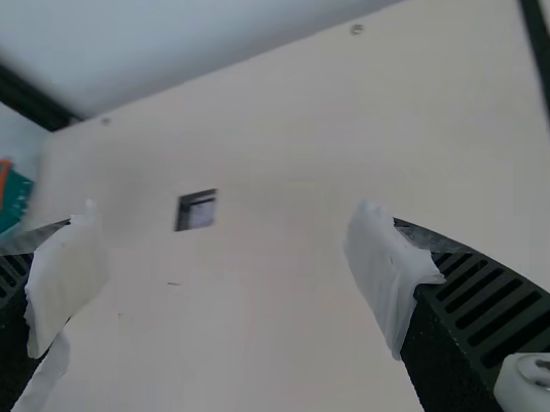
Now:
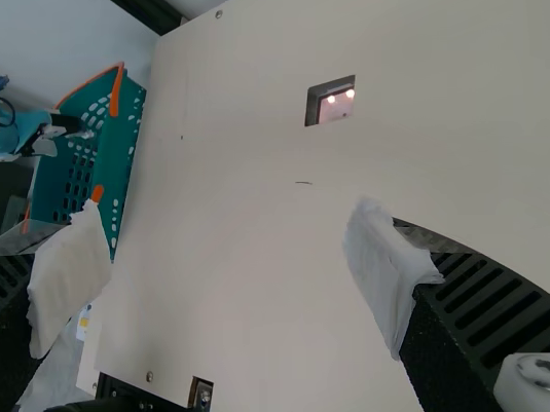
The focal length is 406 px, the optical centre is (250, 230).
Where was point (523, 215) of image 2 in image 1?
[344, 315]
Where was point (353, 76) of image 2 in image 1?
[215, 189]
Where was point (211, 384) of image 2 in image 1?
out of view
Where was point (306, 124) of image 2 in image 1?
[176, 230]
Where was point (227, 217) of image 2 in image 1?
[104, 315]
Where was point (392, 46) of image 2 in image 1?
[246, 167]
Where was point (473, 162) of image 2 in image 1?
[307, 269]
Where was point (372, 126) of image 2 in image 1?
[231, 234]
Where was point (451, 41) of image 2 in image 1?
[289, 167]
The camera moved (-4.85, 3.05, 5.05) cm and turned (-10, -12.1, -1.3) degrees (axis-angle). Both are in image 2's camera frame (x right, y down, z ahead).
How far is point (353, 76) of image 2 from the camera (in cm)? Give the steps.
Match in image 1: (215, 189)
Lens distortion: small
Corrected for the turn = (215, 189) rotated by (10, 12.1, 1.3) degrees = (303, 115)
Shift in x = 303 - 353 = -50 px
Pixels from centre = 303 - 250 = 53 px
Depth = (focal length × move right - pixels from centre × move ahead) / shift = (406 × (-4.85) - 53 × 5.05) / (-50) = (-1969.1 - 267.65) / (-50) = -2236.75 / (-50) = 44.7 cm
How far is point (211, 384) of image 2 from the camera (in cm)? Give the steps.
Match in image 1: out of view, so can't triangulate
Estimated depth ≈ 49.3 cm
